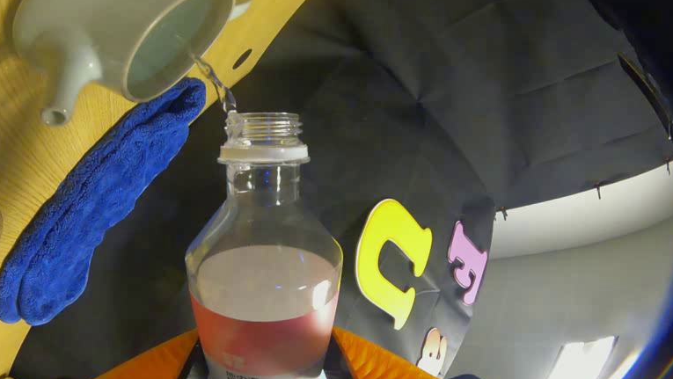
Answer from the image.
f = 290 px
Measured from the camera, point (409, 25) is 638 millimetres away.
The z-distance from the camera to point (125, 117) is 220 millimetres.
Seen from the camera, point (408, 309) lies at a depth of 737 millimetres.
Point (353, 327) is at a depth of 596 millimetres.
